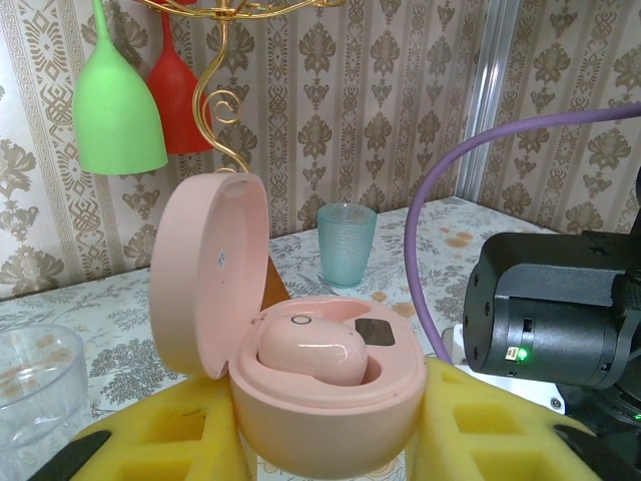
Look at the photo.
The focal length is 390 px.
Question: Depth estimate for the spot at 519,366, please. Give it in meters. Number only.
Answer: 0.178

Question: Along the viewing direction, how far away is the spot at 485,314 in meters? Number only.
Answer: 0.187

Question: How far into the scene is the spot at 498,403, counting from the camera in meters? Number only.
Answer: 0.068

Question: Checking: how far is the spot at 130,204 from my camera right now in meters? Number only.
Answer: 0.526

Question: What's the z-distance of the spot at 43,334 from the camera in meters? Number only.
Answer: 0.292

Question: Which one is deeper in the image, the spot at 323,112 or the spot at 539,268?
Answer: spot at 323,112

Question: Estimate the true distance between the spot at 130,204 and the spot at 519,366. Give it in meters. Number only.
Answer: 0.506

